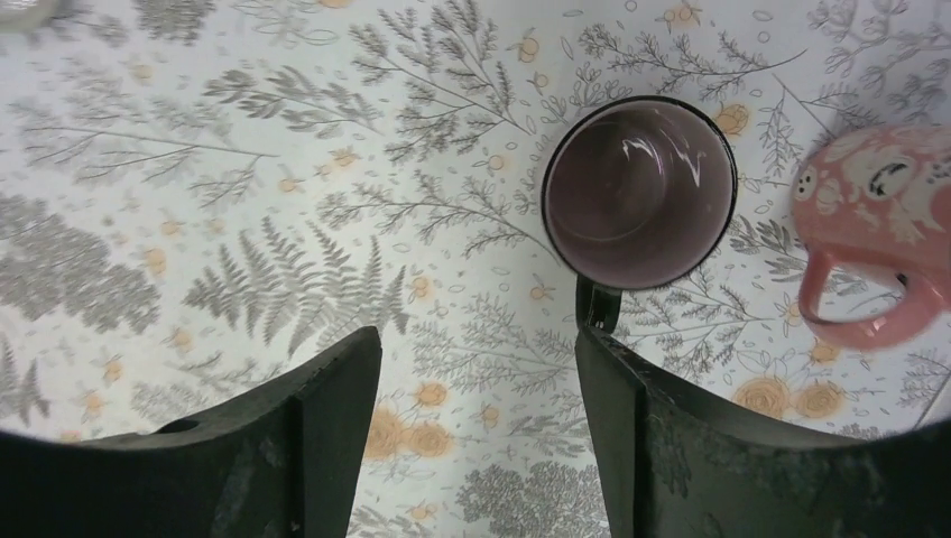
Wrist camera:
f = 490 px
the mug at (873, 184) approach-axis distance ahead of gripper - 103 millimetres
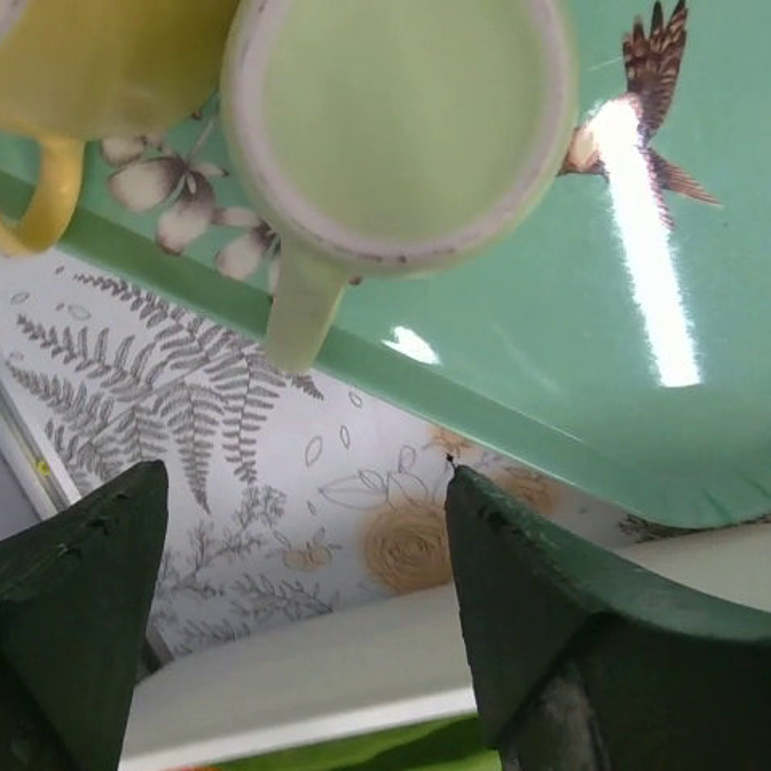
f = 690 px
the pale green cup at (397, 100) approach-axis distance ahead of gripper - 32 millimetres
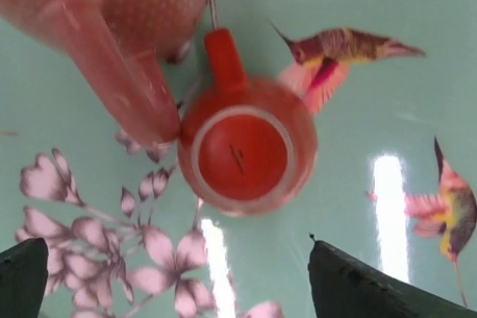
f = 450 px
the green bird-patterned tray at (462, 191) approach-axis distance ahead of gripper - 52 millimetres
